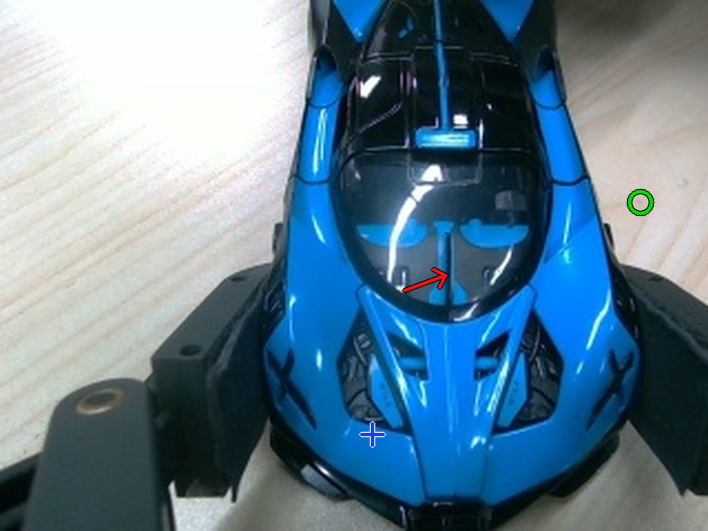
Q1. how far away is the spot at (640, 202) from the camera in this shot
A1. Estimated at 0.124 m.

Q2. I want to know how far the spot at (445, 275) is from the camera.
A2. Around 0.073 m.

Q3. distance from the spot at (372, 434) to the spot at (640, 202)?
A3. Just about 0.101 m.

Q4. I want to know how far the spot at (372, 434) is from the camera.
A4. Looks like 0.072 m.

